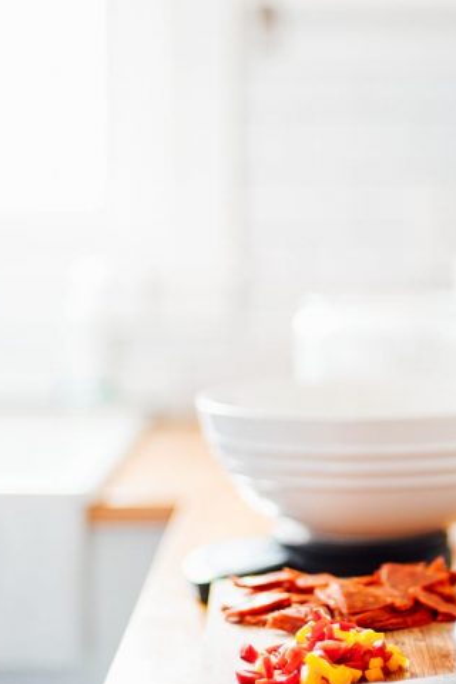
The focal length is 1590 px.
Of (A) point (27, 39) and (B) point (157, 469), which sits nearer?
(B) point (157, 469)

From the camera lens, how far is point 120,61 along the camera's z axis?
245 cm

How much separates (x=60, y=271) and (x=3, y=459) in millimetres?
337

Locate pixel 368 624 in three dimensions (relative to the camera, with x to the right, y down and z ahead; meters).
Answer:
(0.11, 0.22, 1.24)

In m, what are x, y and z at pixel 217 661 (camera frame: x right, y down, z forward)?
(-0.01, 0.24, 1.18)

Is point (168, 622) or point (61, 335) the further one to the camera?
point (61, 335)

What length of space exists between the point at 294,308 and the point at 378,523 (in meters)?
1.08

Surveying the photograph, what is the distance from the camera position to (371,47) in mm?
2428

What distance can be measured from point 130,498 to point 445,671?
0.83 meters

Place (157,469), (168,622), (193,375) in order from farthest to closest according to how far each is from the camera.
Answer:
1. (193,375)
2. (157,469)
3. (168,622)

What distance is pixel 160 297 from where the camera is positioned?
2.47 m

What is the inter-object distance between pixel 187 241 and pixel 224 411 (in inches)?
42.0

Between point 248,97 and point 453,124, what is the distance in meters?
0.32

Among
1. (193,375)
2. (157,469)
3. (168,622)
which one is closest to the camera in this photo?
(168,622)

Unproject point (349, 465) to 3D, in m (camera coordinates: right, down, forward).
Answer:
(0.11, 0.11, 1.38)

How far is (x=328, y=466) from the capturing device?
1376 mm

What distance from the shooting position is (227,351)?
2.48m

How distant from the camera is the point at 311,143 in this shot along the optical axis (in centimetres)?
244

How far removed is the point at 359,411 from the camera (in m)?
1.66

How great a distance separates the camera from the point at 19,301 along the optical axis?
2522 millimetres

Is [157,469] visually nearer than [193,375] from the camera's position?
Yes

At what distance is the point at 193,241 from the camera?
246 cm

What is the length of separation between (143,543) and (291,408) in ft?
1.18
